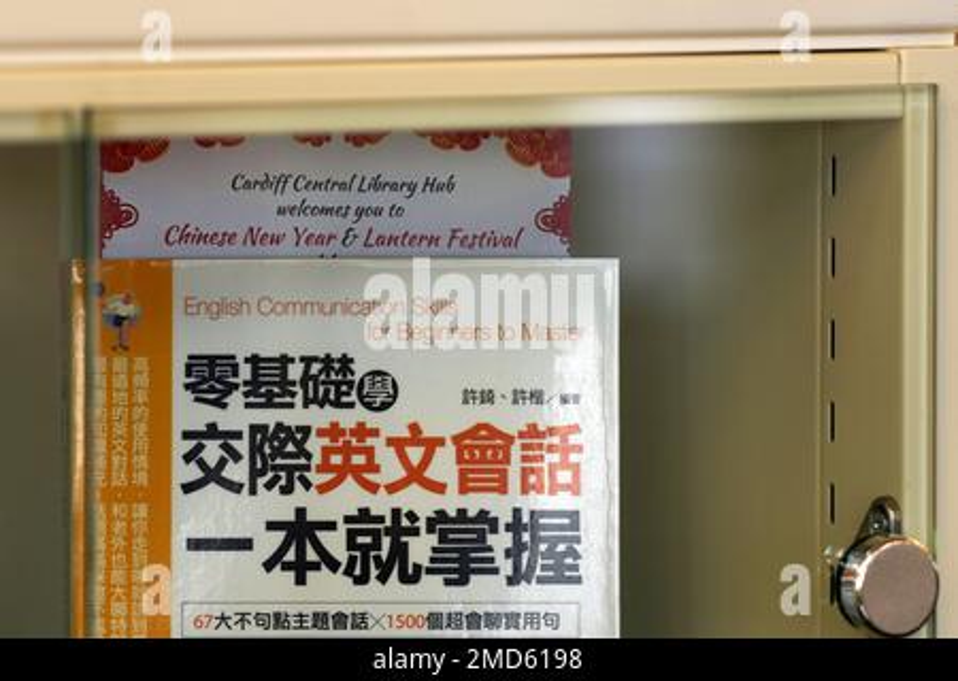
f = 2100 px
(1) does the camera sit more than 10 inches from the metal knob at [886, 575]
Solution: yes
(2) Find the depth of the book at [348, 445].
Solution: about 68.2 centimetres
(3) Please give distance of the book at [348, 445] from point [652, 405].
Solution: about 11.1 centimetres
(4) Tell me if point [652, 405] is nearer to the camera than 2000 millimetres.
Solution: yes
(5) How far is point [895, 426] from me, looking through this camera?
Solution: about 63.9 centimetres
